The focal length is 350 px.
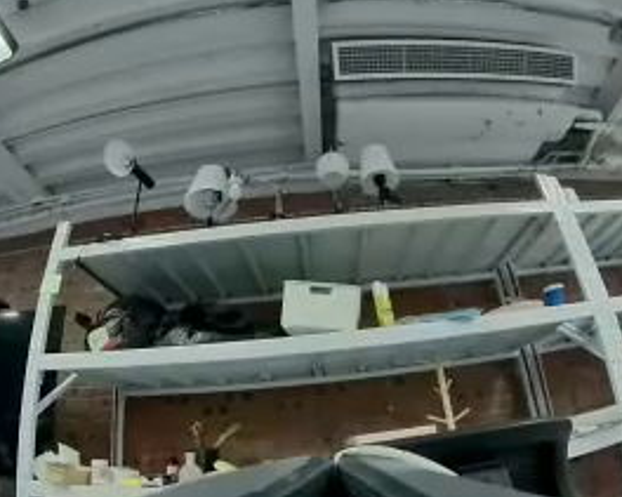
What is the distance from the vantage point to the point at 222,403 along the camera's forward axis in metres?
1.503

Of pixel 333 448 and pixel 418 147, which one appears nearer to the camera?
pixel 333 448

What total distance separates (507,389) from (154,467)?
66.23 inches

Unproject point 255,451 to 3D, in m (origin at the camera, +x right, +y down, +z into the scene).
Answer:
(-0.250, 0.876, 1.390)

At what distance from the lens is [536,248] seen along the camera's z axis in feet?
4.991

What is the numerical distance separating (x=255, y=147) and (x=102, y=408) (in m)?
1.729

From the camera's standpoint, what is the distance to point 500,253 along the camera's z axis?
5.042 ft

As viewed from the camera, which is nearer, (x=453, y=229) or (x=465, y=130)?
(x=453, y=229)

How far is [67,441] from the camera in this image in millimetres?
1430

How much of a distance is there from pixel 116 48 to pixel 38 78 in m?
0.499

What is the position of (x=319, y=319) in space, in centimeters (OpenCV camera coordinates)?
(2.4, 21.0, 103.8)

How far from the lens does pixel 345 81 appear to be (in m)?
1.549

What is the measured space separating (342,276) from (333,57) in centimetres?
97.6

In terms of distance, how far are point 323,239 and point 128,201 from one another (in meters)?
1.358

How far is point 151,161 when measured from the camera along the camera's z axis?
222.7cm

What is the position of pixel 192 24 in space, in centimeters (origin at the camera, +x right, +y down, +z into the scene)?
(-55.9, -105.5, 151.2)

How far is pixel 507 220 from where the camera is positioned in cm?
127.2

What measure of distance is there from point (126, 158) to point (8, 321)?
0.900 meters

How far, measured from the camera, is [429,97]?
1625mm

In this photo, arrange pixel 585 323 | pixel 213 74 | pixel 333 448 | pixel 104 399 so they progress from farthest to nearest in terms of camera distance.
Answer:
pixel 213 74 → pixel 104 399 → pixel 333 448 → pixel 585 323

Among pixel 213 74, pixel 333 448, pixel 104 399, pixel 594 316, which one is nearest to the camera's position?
pixel 594 316

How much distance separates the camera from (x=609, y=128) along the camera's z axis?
1699mm

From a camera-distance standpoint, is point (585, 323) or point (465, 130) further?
point (465, 130)
